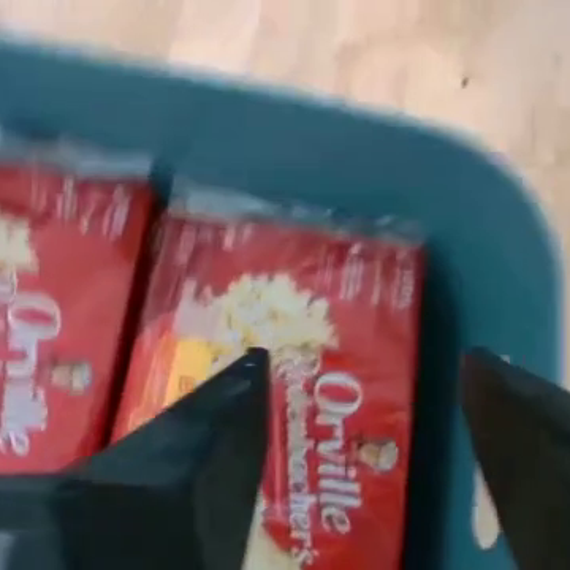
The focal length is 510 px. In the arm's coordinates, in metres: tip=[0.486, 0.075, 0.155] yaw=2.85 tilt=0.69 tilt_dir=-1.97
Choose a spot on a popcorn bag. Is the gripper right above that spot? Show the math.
Popcorn bag: pixel (282, 279)
Where the gripper would land: (335, 415)
Gap right in the image: about -0.020 m
Gap up in the image: about 0.050 m
Image right, in the arm's axes = (cos(yaw), sin(yaw)) = (cos(2.85), sin(2.85)) = (-0.958, 0.287)
Image up, in the arm's axes = (-sin(yaw), cos(yaw)) = (-0.287, -0.958)
Move = gap right * image right + gap up * image up = -0.020 * (-0.958, 0.287) + 0.050 * (-0.287, -0.958) = (0.005, -0.054) m
Goal = tip + move = (0.486, 0.075) + (0.005, -0.054) = (0.491, 0.021) m
Length of the move = sqrt(0.005^2 + (-0.054)^2) = 0.054 m
Lined up (within 0.02 m)? 0.054 >= 0.02, so no
